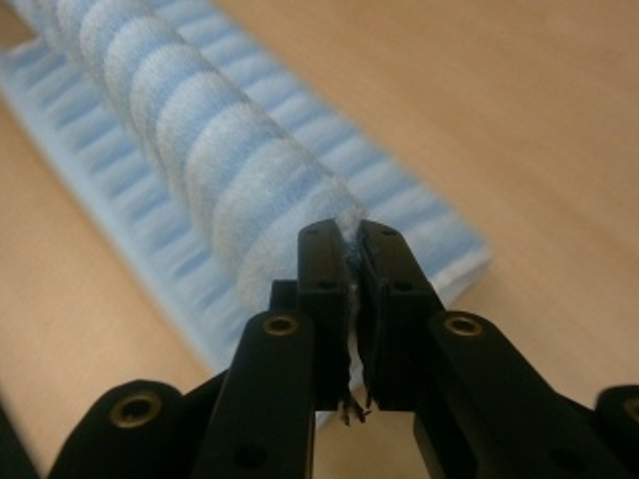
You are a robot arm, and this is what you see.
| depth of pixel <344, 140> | 8.7 inches |
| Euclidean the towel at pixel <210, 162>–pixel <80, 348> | 4.0 inches |
